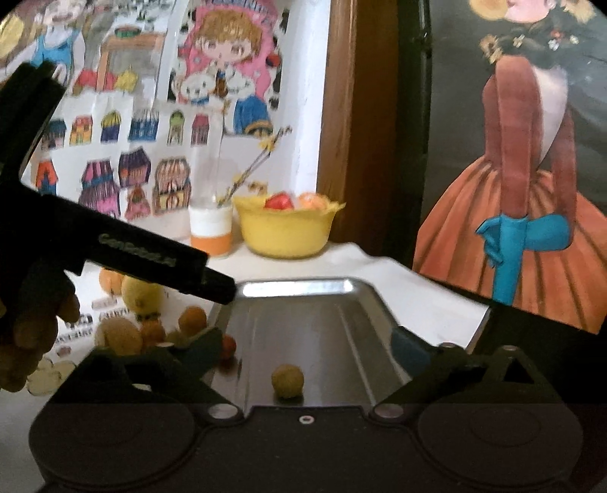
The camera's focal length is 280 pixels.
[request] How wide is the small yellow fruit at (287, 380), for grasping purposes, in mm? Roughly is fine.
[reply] 25 mm
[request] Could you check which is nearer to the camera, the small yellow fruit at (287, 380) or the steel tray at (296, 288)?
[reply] the small yellow fruit
